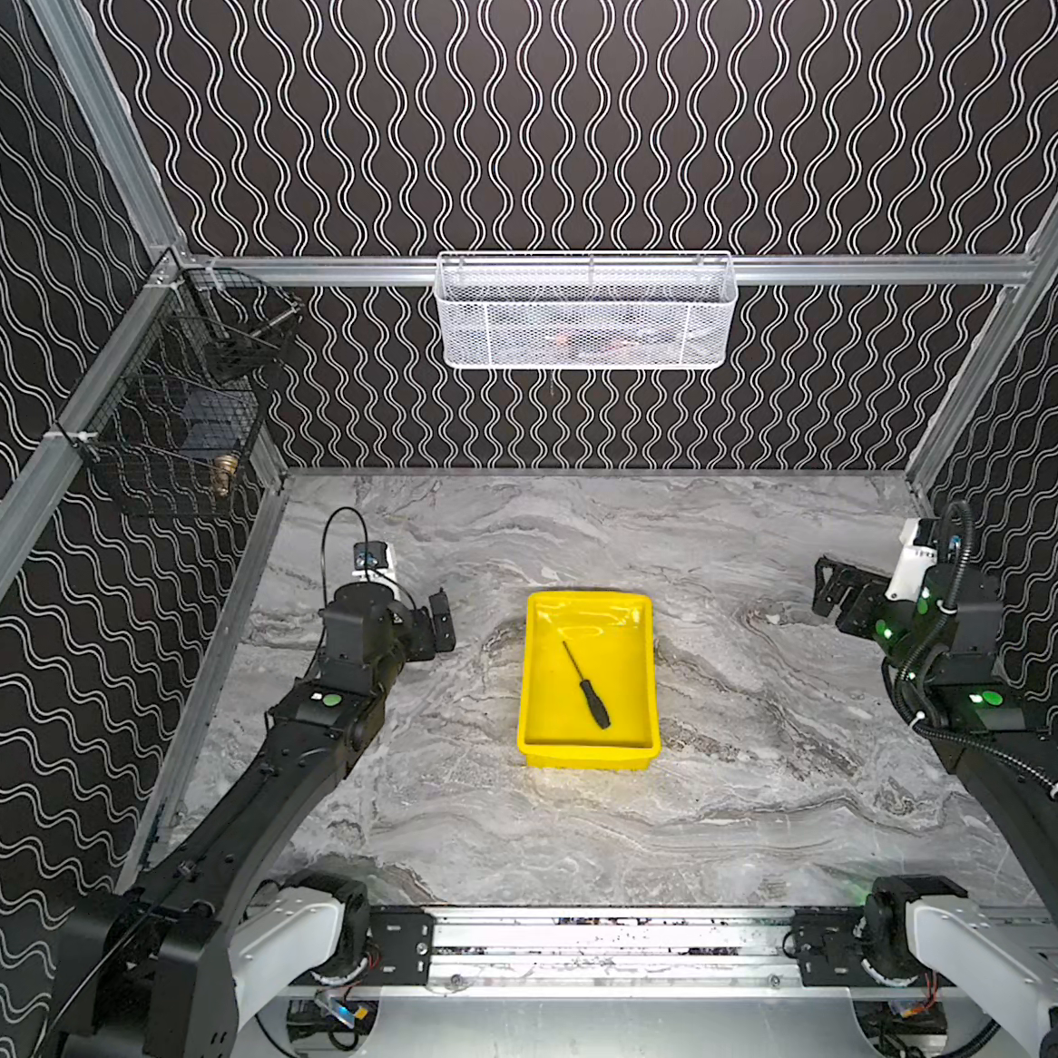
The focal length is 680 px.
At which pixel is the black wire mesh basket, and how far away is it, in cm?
(173, 404), 96.1 cm
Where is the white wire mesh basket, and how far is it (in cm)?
(688, 321), 87.8 cm
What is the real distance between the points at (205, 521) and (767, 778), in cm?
90.4
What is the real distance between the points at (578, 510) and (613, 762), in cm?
45.7
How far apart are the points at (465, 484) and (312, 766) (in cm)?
72.8
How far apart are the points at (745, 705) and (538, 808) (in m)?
0.32
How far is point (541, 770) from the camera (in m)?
0.89
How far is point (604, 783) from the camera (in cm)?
88.1
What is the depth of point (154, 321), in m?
0.85
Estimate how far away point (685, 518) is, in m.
1.17
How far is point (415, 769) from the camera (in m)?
0.89
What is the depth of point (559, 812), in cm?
86.0
